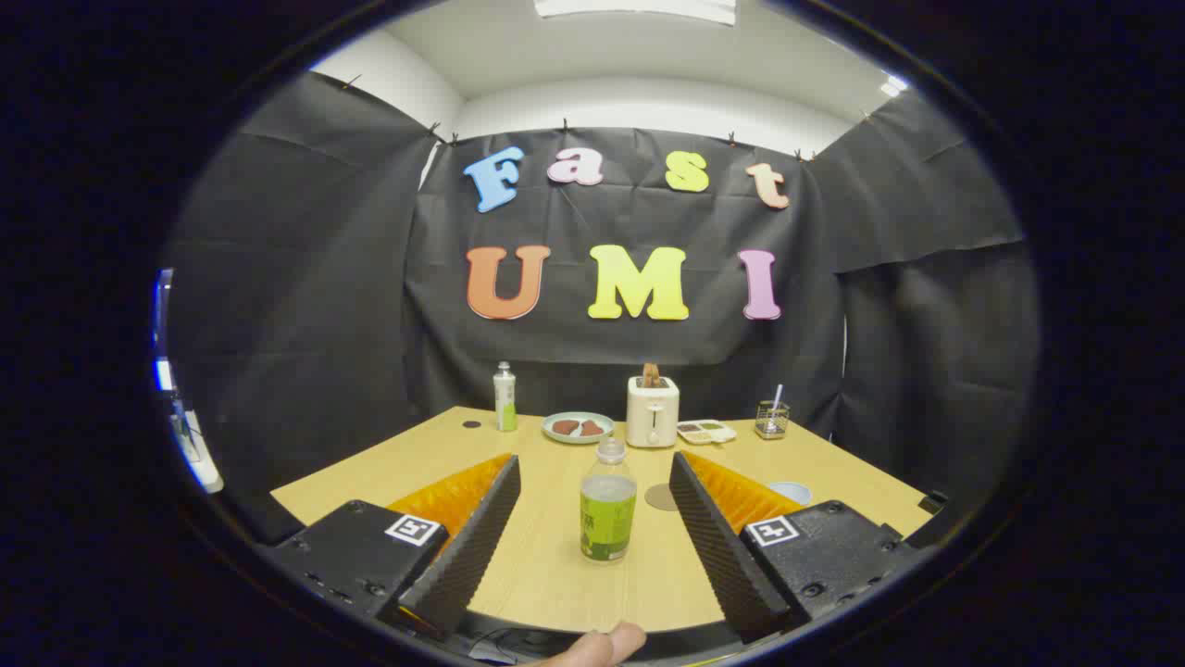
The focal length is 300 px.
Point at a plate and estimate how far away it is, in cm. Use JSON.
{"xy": [578, 427], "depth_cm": 80.7}
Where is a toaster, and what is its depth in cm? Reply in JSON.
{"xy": [653, 411], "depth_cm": 68.2}
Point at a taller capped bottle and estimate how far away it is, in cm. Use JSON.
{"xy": [505, 396], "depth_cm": 76.3}
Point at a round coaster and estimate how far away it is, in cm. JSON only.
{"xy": [662, 497], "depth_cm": 44.5}
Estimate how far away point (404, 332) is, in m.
0.910
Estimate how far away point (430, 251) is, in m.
0.947
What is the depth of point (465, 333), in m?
0.993
